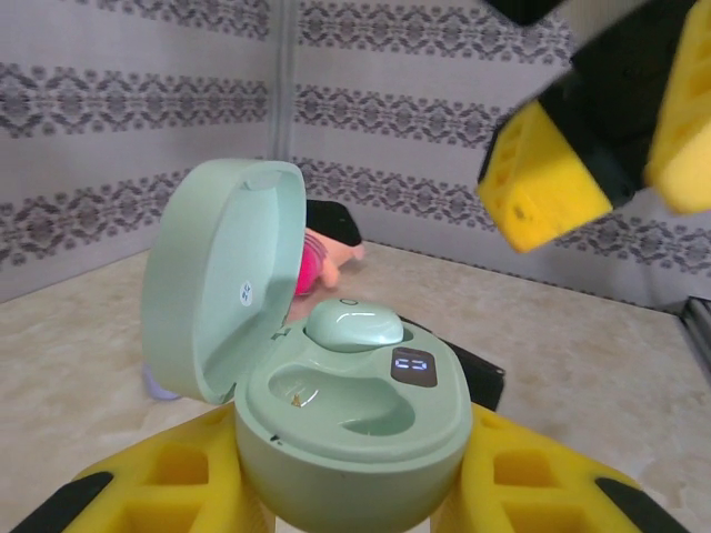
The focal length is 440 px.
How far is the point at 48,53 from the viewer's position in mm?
452

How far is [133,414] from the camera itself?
1.104 feet

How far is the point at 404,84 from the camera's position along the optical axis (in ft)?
2.402

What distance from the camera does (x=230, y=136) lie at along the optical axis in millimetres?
742

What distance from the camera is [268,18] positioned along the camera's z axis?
2.476ft

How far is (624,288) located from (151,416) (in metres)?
0.695

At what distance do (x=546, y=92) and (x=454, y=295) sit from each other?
427 millimetres

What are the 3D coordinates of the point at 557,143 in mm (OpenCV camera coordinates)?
(85, -52, 177)

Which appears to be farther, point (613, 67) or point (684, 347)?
point (684, 347)

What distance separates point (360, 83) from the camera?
76.3 centimetres

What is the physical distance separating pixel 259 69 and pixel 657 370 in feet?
2.418

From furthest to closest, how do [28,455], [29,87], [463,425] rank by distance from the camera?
[29,87] > [28,455] > [463,425]

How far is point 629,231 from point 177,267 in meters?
0.759

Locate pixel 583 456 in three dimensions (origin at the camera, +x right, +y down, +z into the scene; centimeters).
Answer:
(3.6, 2.9, 6.7)

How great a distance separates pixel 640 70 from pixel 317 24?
71.3 centimetres

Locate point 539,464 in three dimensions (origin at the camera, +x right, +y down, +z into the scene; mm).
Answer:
(30, 31, 68)

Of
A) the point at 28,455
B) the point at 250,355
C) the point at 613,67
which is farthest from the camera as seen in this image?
the point at 28,455

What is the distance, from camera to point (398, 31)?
70.9cm

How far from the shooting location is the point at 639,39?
156mm

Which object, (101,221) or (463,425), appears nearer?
(463,425)

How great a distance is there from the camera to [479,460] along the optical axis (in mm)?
65

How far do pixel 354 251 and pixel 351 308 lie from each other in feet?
1.676

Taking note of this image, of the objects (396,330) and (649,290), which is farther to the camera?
(649,290)
